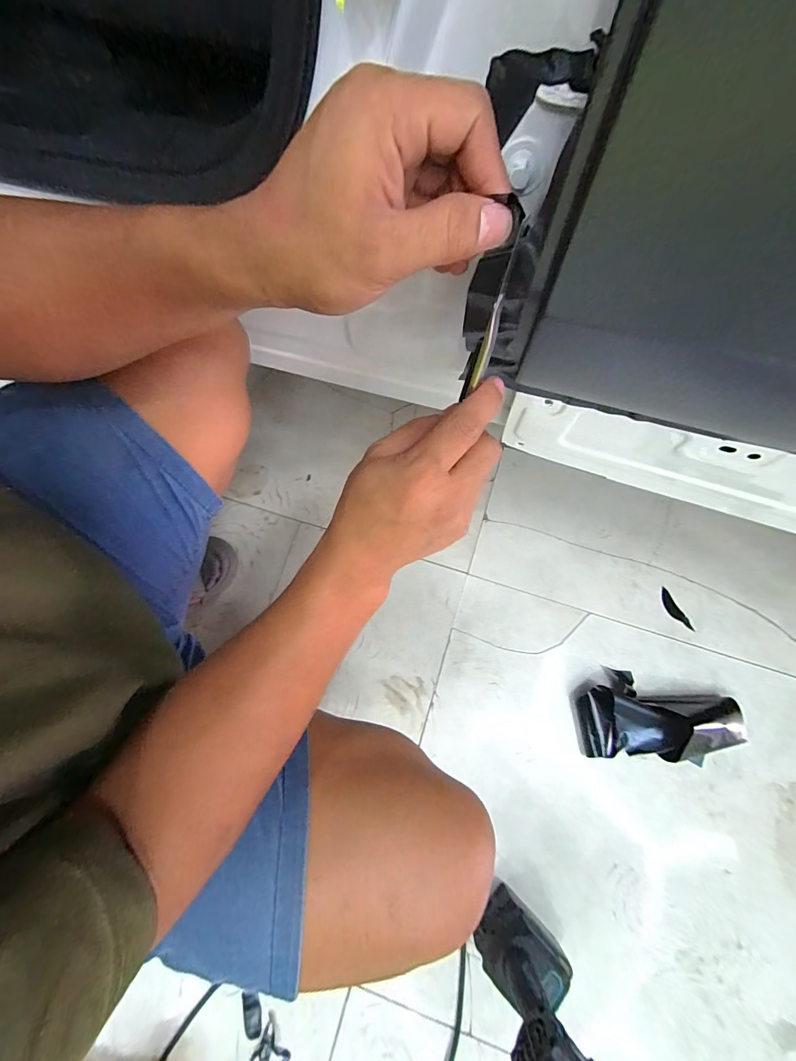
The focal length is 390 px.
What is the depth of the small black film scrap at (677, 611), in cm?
68.4
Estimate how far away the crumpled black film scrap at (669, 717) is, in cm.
61.7
